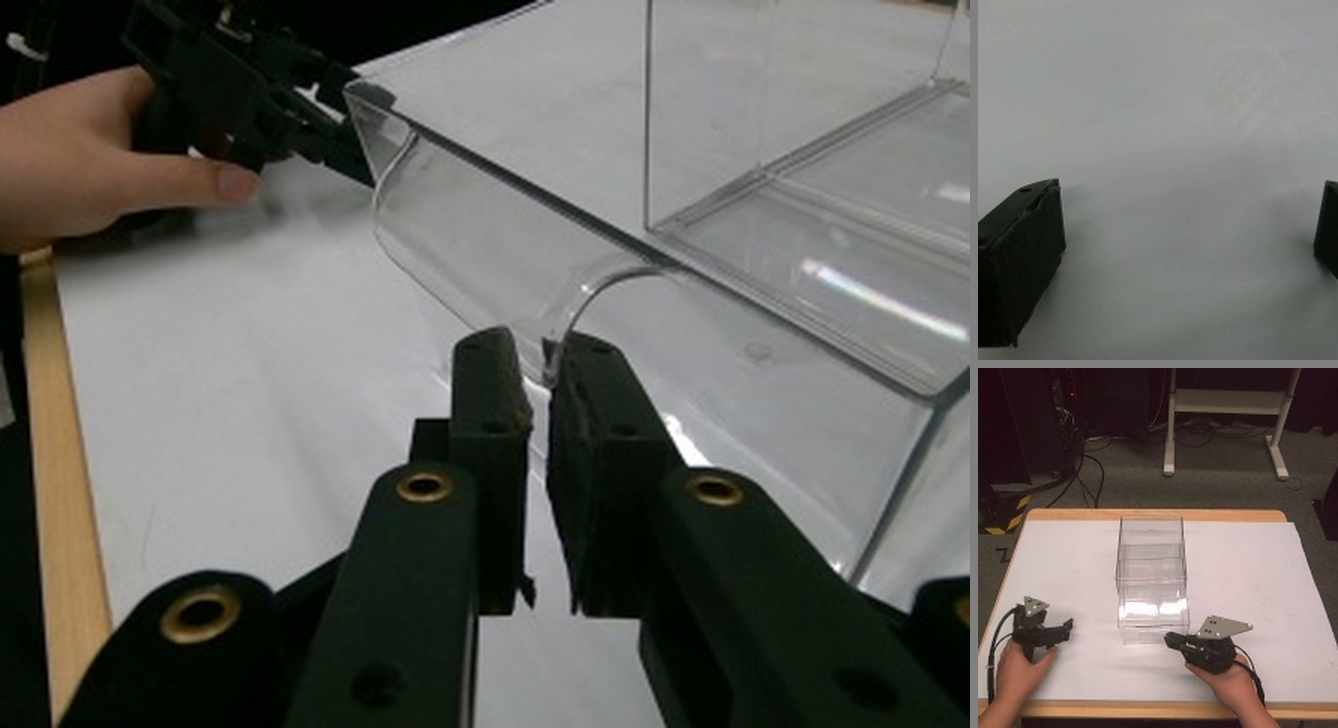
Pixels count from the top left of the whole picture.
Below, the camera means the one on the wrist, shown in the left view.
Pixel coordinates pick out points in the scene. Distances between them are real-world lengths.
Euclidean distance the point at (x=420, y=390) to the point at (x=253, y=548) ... 0.07 metres
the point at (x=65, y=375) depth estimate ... 0.28 metres
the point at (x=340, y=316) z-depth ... 0.26 metres
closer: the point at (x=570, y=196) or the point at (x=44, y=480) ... The point at (x=44, y=480)
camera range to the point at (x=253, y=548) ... 0.19 metres
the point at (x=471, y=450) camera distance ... 0.08 metres
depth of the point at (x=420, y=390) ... 0.23 metres
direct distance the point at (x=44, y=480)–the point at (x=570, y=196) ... 0.24 metres
